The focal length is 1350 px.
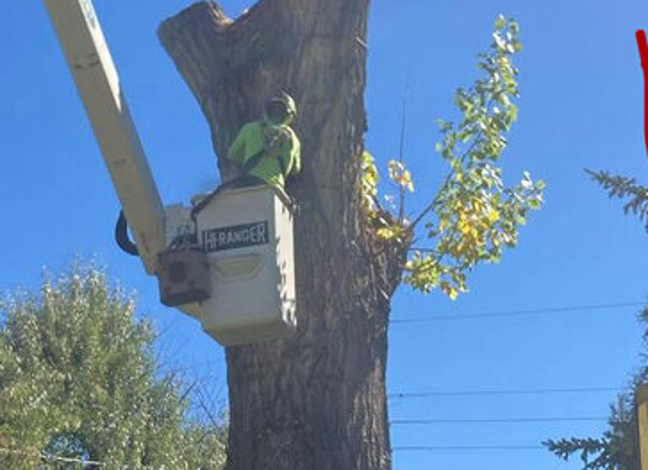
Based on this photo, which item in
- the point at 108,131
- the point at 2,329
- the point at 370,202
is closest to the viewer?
the point at 108,131

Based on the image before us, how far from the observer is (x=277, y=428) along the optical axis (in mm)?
6961

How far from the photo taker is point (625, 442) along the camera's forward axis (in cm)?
1975

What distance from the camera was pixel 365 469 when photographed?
23.0 feet

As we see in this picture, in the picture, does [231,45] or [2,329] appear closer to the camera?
[231,45]

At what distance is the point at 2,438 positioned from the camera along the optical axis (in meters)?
15.5

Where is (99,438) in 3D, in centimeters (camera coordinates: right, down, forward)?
(-327, 294, 1979)

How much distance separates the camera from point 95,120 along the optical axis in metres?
6.64

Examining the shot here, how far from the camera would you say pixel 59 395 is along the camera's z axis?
20.7 m

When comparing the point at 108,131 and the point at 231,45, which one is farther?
the point at 231,45

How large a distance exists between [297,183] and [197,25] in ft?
4.18

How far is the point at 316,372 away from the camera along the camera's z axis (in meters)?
7.02

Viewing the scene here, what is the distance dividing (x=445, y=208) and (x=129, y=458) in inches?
422

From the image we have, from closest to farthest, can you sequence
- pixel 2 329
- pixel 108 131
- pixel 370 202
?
pixel 108 131, pixel 370 202, pixel 2 329

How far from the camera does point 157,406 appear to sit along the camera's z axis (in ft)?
73.8

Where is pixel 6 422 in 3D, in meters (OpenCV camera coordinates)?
(-3.80, 2.24, 16.26)

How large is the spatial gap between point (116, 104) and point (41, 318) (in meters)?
17.0

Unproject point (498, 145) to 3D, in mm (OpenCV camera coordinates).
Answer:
(1192, -612, 9285)

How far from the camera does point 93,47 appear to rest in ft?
21.1

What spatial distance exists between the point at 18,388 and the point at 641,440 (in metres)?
10.9

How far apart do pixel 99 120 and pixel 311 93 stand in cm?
143

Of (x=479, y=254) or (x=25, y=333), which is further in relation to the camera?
(x=25, y=333)

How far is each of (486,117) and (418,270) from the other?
1197mm
